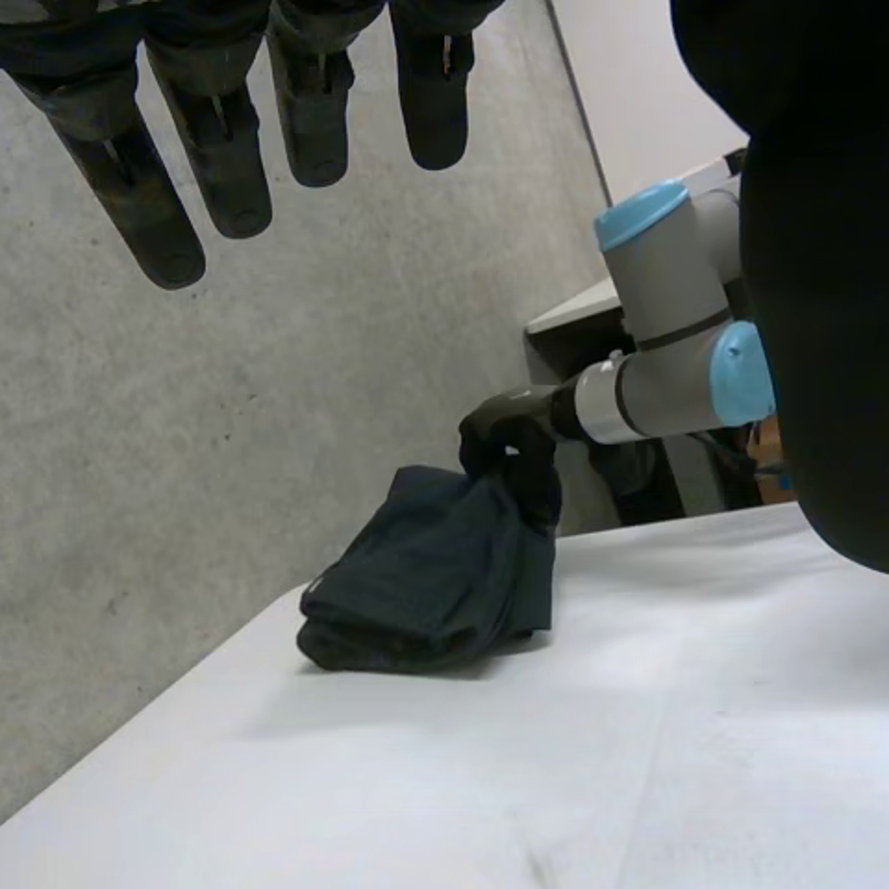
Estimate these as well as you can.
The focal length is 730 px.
**For a 310 mm opening, is the dark garment near (443, 578) narrow enough? True or false?**
true

**Estimate how far from the lens the dark garment near (443, 578) is. Answer in millimetres. Reply in plain English.**
It's roughly 593 mm from the lens.

